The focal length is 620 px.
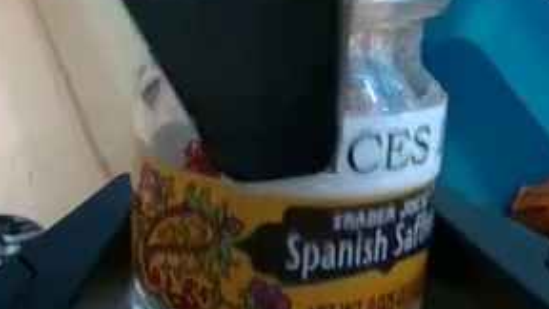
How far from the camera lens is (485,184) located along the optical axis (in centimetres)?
39.4

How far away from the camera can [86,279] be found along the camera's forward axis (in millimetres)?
70

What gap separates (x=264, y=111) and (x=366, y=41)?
0.021 metres

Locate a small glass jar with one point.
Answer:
(290,235)

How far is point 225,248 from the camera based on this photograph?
0.075m

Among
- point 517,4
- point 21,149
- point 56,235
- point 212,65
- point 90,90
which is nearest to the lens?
point 212,65

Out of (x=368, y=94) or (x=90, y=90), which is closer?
(x=368, y=94)

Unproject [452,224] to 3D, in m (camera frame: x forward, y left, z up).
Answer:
(0.091, -0.025, -0.009)

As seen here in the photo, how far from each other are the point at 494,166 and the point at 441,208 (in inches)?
12.89

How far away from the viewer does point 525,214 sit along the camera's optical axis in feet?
1.221

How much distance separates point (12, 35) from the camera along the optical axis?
395mm

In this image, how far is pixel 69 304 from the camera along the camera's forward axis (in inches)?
2.54

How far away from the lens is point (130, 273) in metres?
0.088

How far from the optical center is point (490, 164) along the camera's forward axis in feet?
1.321

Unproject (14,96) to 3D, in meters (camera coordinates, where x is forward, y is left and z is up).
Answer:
(0.373, 0.162, 0.036)

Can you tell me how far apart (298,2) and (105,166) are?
12.65 inches

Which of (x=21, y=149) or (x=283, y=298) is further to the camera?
(x=21, y=149)
